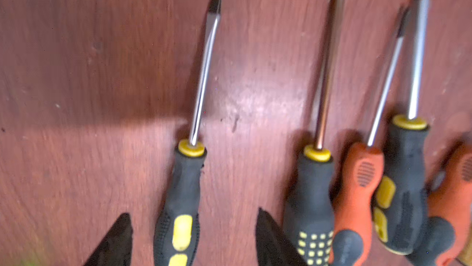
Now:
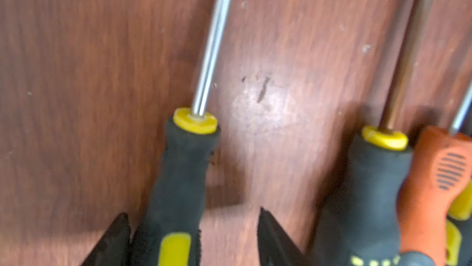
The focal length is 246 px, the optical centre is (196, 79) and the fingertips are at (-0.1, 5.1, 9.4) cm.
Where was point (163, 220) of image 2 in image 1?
[175, 208]
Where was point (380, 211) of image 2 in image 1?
[316, 201]
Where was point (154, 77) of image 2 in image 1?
[166, 122]
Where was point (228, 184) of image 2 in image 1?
[218, 185]
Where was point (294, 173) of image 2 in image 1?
[263, 177]
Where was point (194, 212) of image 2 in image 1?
[193, 203]
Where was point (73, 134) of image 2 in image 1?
[120, 157]
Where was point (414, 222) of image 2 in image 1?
[347, 209]
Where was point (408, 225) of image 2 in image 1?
[343, 211]
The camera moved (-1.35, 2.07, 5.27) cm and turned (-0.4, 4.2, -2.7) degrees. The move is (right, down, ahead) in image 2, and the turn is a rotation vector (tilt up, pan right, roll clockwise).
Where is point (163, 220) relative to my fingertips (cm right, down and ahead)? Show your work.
Match in image 1: (175, 208)
Lens distortion: small, but non-square pixels can throw off triangulation
Depth by eye ~ 7.6 cm
Right of the camera ~ -1.0 cm
Down from the camera ~ 4.1 cm
Offset = (right, down, depth) - fingertips = (-1.0, 4.1, 7.6) - (-0.1, 5.1, 9.4) = (-0.9, -1.0, -1.8) cm
Between the fingers? maybe
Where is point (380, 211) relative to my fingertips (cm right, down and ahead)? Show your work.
Match in image 1: (316, 201)
Lens distortion: small
Without the rotation = (316, 201) rotated by (0.4, -4.2, 2.7) degrees = (289, 200)
Disparity in x = 289 - 380 = -91 px
Pixels from centre = 289 - 196 = 93 px
Depth = (focal length * move right - pixels from centre * move ahead) / disparity = (246 * (-1.35) - 93 * 5.27) / (-91) = (-332.1 - 490.11) / (-91) = -822.21 / (-91) = 9.0 cm
Right of the camera ~ 6.8 cm
Down from the camera ~ 4.5 cm
Offset = (right, down, depth) - fingertips = (6.8, 4.5, 9.0) - (-0.1, 5.1, 9.4) = (6.9, -0.6, -0.4) cm
Between the fingers? no
